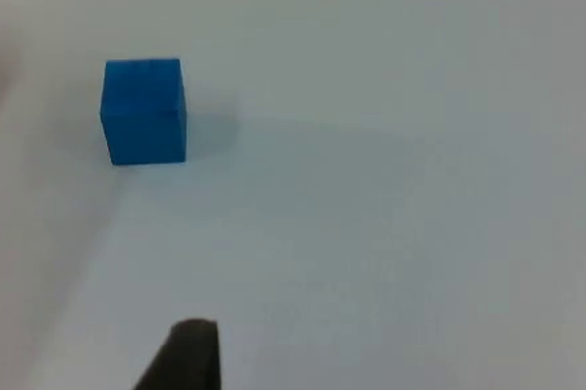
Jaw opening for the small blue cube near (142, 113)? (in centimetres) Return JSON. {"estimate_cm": 5.1}
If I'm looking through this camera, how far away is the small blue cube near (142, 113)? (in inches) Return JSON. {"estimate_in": 18.9}
